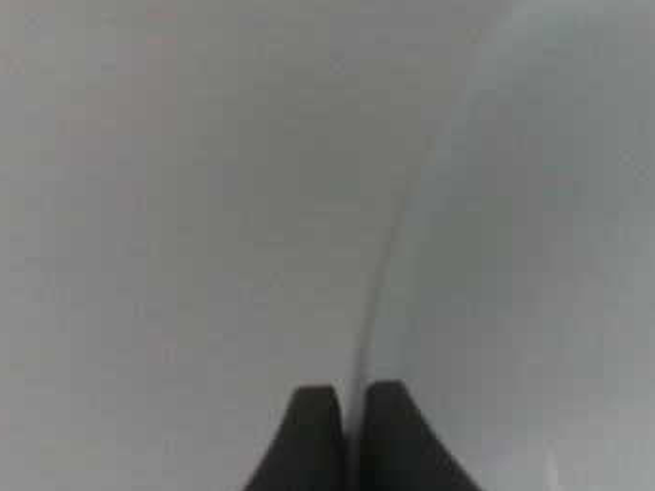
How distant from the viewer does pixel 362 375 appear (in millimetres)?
198

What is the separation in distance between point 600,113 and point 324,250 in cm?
10.8

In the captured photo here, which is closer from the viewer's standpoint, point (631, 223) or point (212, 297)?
point (631, 223)

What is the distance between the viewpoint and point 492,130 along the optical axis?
141mm

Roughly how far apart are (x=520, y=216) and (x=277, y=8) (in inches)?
5.24

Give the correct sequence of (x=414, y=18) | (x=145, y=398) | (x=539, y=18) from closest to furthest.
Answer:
(x=539, y=18)
(x=145, y=398)
(x=414, y=18)

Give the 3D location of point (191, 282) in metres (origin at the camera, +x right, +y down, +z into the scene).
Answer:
(-0.037, 0.010, 0.233)

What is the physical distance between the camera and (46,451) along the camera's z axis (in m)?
0.220

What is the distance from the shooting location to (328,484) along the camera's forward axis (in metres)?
0.092

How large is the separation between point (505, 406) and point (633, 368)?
2.5cm

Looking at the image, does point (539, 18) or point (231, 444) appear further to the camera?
point (231, 444)

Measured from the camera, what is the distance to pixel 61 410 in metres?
0.223

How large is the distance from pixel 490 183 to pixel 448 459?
0.200 ft

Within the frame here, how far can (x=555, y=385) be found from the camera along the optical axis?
0.147 meters

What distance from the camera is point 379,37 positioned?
25.6cm

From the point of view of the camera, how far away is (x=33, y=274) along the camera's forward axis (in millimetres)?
227

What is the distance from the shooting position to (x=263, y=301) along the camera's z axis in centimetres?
23.6

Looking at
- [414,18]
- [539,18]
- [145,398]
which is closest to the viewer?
[539,18]

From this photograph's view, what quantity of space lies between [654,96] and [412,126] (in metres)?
0.108

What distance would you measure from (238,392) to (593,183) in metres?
0.119

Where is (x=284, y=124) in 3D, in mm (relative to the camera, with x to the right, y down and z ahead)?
(-12, -35, 246)

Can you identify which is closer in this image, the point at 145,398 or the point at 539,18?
the point at 539,18

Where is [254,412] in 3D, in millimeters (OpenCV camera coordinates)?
(-20, 45, 231)
